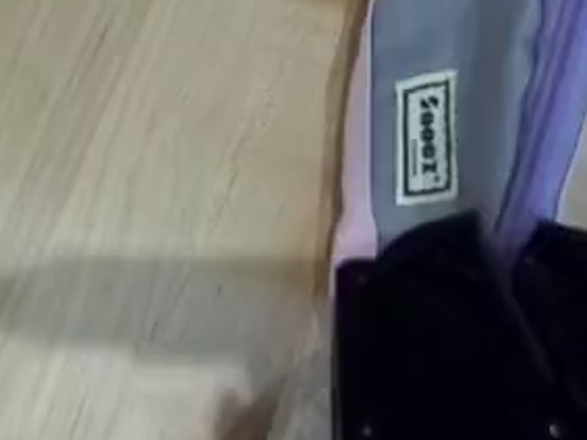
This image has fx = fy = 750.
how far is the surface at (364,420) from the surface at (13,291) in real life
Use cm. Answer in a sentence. In the real scene, the surface at (13,291) and the surface at (364,420) are separated by 16.6 centimeters, point to point.
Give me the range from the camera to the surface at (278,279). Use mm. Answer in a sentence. The surface at (278,279) appears at a camera distance of 265 millimeters.
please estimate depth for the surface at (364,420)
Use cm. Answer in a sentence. Measured from the camera, the surface at (364,420) is 12.8 centimeters away.
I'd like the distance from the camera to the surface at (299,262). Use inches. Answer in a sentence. Looking through the camera, the surface at (299,262) is about 10.5 inches away.
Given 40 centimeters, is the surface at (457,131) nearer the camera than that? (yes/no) Yes.
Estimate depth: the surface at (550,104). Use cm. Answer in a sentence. From the viewpoint of this photo, the surface at (550,104) is 18.0 centimeters away.
